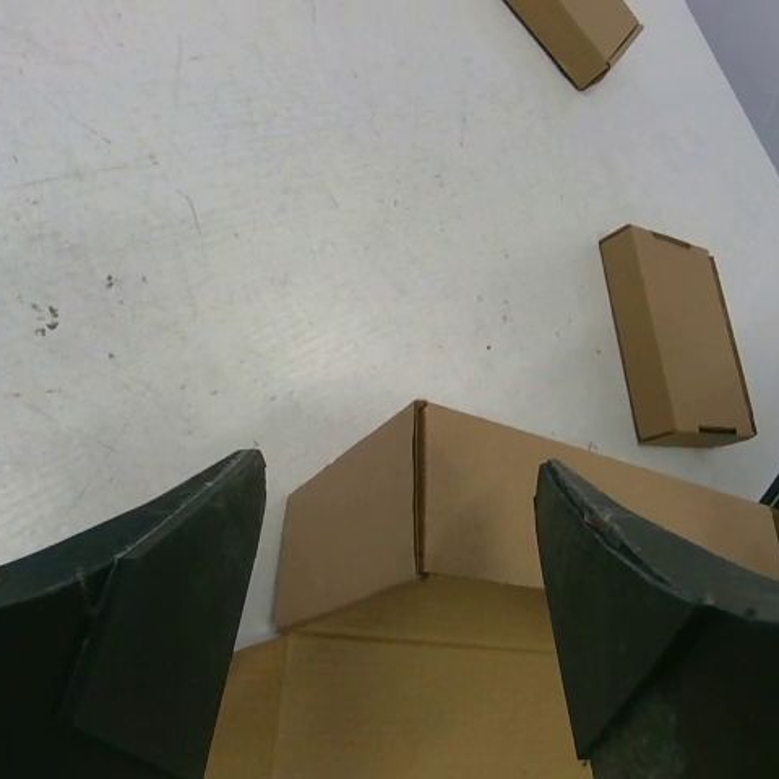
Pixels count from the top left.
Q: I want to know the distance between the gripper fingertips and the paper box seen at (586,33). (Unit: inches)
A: approximately 15.2 inches
